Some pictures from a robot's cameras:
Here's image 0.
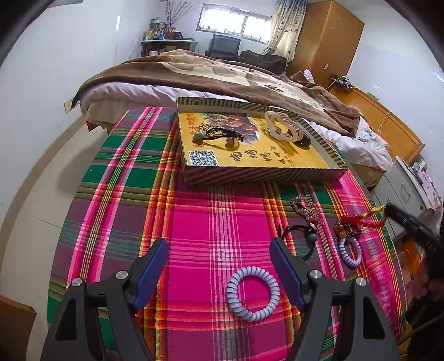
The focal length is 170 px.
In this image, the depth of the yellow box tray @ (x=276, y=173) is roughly twenty-three centimetres.
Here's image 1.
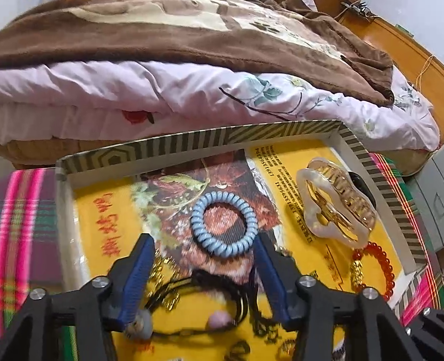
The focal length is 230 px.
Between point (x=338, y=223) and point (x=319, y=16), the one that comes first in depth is point (x=338, y=223).
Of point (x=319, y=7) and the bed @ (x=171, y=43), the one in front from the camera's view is the bed @ (x=171, y=43).
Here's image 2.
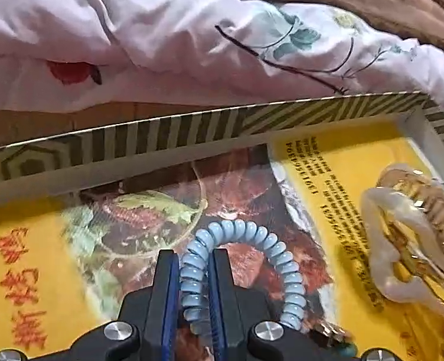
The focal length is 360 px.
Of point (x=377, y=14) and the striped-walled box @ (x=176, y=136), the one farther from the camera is point (x=377, y=14).
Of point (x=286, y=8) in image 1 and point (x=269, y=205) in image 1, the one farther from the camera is point (x=286, y=8) in image 1.
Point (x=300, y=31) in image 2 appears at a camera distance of forty-two centimetres.
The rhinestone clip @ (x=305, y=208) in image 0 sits twenty-three centimetres from the camera.
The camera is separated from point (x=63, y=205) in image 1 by thirteen centimetres.
